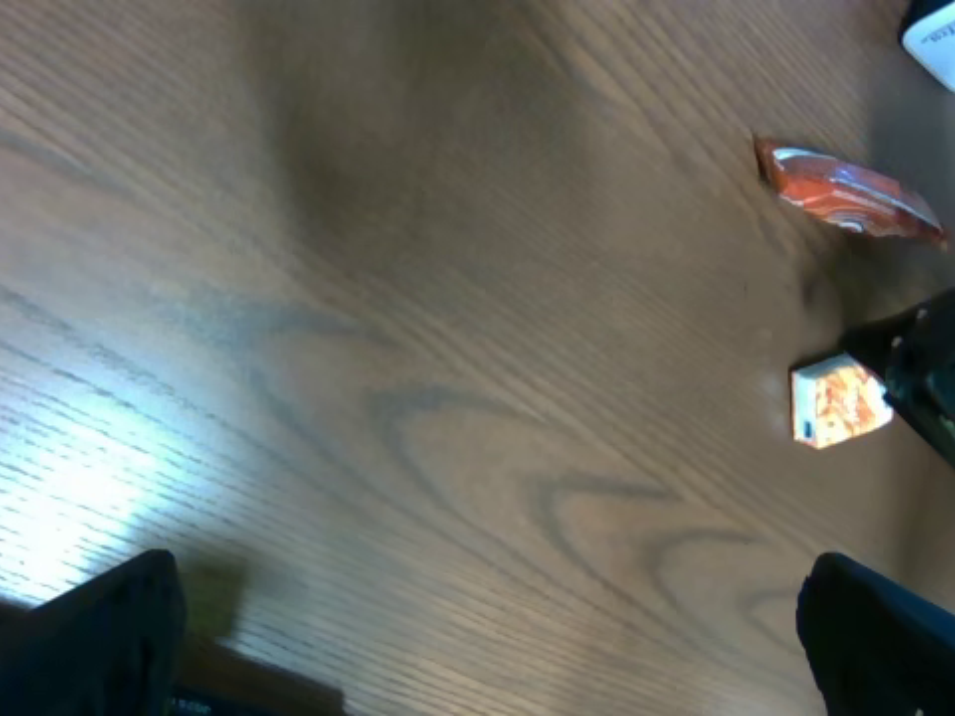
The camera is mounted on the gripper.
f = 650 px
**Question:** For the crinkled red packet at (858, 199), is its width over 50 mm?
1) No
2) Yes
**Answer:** 1

